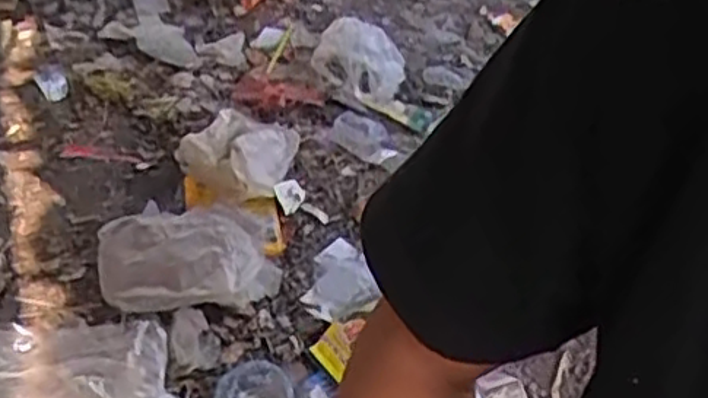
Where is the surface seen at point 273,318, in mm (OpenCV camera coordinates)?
(-101, 151, 1045)

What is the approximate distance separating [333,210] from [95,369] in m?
0.430

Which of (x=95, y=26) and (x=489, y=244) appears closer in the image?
(x=489, y=244)

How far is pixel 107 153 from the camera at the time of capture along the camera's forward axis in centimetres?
128.3

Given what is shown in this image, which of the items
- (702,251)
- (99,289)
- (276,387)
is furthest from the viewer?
(99,289)

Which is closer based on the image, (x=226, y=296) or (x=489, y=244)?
(x=489, y=244)

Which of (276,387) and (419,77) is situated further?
(419,77)

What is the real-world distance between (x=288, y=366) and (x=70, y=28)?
0.963 metres

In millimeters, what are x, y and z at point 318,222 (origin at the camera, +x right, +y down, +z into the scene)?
(-50, 33, 1181)

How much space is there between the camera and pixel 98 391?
854 mm

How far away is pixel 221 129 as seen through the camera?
127.8 centimetres

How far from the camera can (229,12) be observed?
67.04 inches

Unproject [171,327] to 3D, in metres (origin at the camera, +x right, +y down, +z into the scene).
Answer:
(-0.218, 0.154, 0.992)

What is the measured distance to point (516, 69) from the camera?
335 mm

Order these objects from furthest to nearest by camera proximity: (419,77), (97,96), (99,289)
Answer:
1. (419,77)
2. (97,96)
3. (99,289)

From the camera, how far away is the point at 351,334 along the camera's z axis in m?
1.022

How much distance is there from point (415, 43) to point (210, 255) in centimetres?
79.3

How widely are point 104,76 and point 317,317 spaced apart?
680 mm

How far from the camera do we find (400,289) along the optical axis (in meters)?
0.365

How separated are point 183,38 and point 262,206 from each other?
562 mm

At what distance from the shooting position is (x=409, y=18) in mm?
1767

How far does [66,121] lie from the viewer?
1.339 m

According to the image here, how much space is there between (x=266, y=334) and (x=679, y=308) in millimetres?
784
